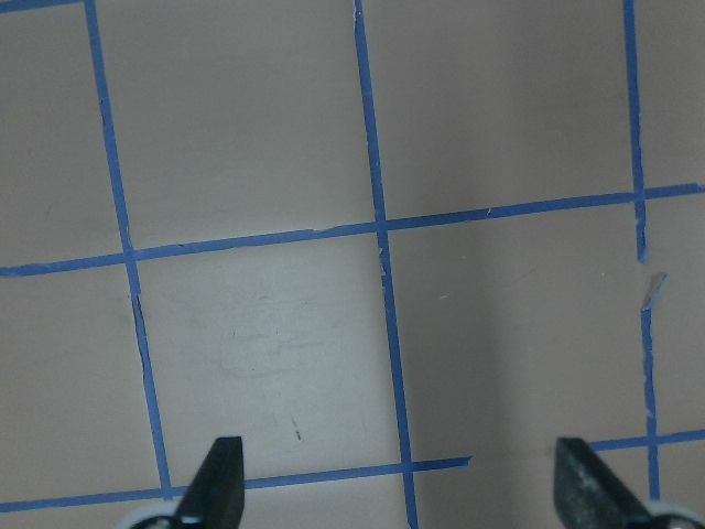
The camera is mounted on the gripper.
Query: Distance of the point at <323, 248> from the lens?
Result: Looks like 48.6 centimeters.
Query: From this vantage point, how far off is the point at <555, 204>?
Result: Somewhere near 47.8 centimeters.
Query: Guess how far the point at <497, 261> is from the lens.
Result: Maybe 48.5 centimeters.
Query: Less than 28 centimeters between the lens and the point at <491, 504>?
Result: no
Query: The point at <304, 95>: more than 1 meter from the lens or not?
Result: no
